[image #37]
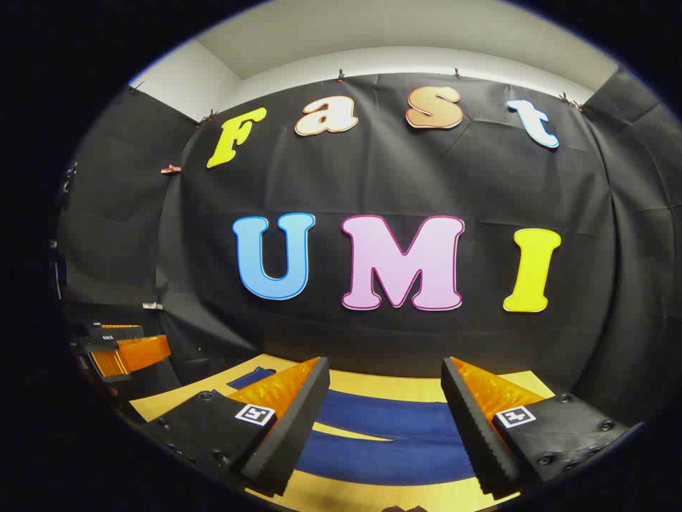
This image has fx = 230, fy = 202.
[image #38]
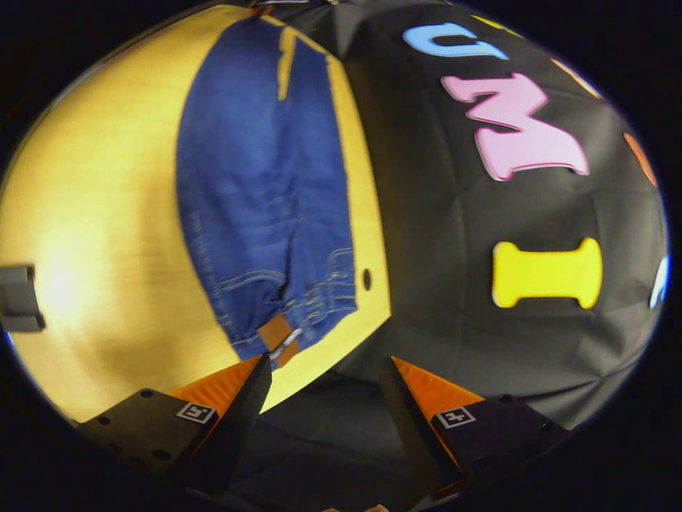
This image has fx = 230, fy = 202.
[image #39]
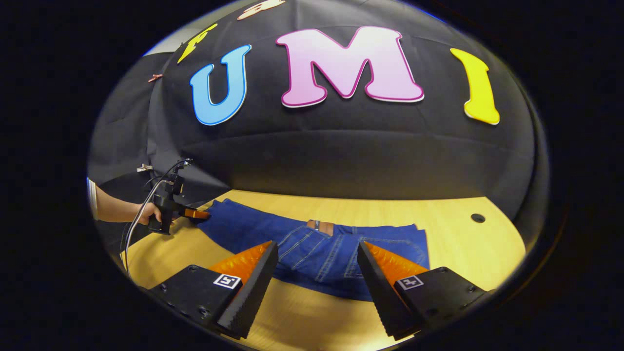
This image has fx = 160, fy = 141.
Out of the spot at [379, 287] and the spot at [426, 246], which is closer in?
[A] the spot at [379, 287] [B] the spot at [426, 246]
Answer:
A
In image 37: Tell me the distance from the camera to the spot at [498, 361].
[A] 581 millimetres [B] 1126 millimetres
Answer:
A
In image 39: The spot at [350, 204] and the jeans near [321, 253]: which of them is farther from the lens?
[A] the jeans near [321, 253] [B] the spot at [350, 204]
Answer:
B
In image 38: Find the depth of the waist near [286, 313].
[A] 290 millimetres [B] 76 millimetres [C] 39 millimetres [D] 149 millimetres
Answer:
A
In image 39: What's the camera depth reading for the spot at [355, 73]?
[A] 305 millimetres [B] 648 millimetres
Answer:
A
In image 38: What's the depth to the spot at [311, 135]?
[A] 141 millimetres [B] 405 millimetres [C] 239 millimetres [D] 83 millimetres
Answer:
B
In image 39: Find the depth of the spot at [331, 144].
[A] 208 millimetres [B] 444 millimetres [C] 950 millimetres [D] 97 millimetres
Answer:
B
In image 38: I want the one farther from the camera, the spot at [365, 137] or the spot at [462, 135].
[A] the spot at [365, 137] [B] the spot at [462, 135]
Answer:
A
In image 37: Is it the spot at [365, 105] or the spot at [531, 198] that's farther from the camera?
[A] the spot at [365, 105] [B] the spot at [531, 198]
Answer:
A
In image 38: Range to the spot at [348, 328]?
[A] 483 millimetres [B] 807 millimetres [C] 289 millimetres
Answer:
A
